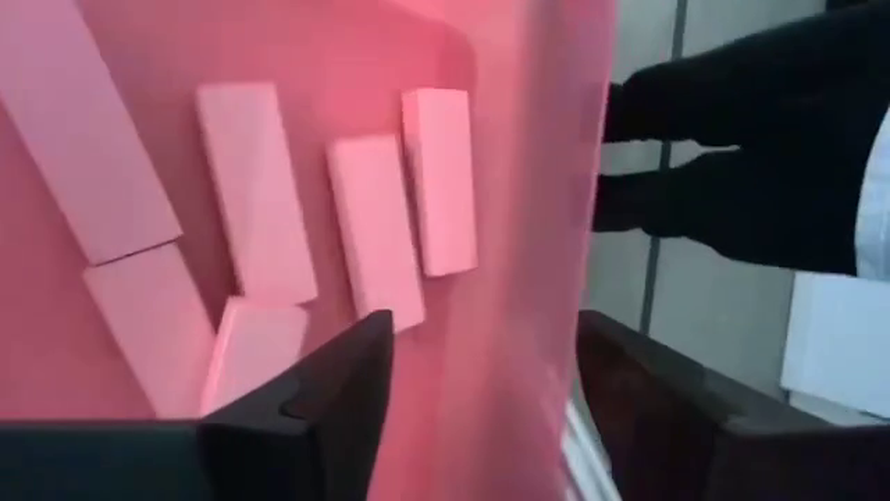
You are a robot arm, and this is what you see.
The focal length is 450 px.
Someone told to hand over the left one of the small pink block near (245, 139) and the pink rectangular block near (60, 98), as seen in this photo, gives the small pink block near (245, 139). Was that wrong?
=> Yes
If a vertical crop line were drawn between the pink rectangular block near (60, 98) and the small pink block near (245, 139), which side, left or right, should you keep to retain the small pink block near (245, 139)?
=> Right
